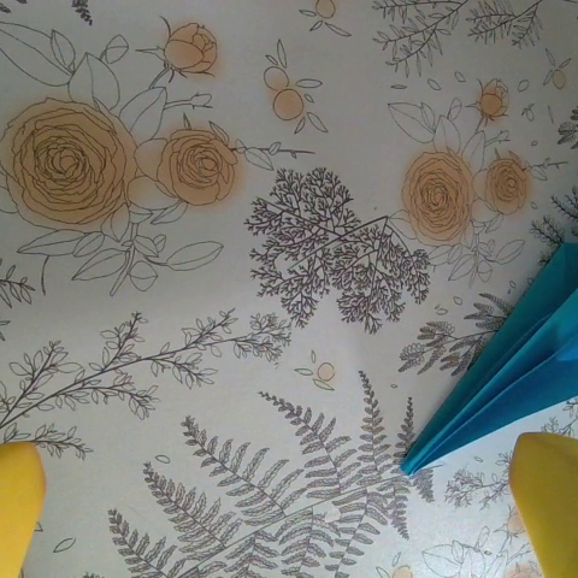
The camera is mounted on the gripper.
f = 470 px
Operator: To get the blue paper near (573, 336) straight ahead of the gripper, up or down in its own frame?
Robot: down
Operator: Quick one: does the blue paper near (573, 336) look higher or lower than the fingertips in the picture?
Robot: higher
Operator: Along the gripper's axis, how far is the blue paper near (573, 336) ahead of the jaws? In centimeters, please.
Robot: 10.1 centimetres
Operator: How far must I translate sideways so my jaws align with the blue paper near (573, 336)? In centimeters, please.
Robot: 12.9 centimetres to the right
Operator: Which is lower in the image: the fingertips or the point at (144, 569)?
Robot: the point at (144, 569)
